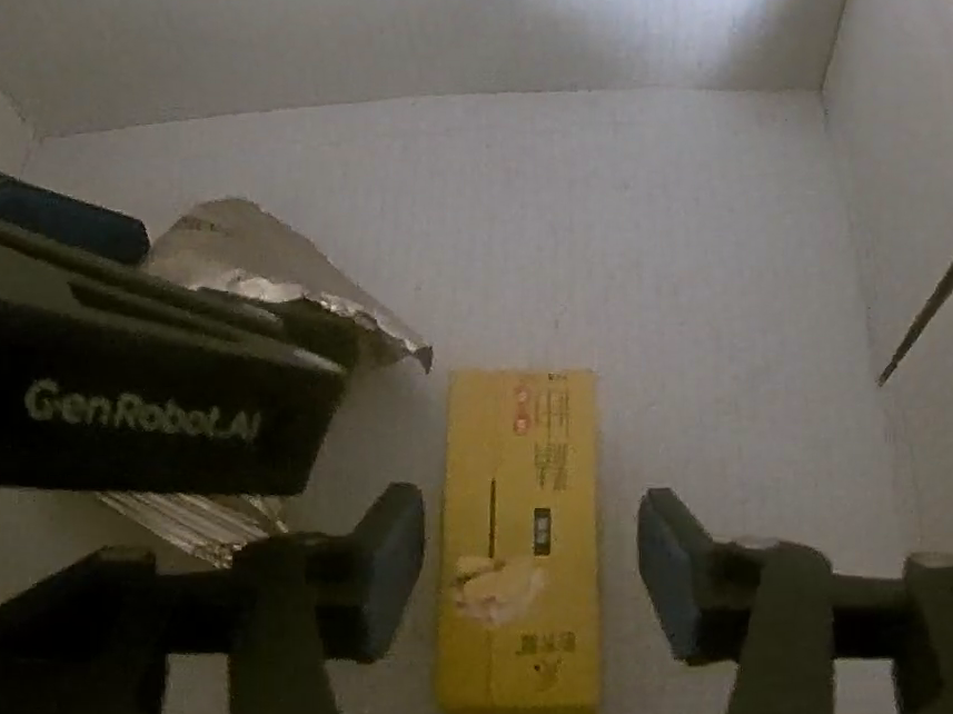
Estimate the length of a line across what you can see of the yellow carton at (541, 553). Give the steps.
Actual span ≈ 3.0 cm
Edge pixels: (442, 553), (596, 553)
Span in pixels = 596 - 442 = 154 px
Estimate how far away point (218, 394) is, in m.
0.106
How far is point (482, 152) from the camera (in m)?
0.240
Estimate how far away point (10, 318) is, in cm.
7.4
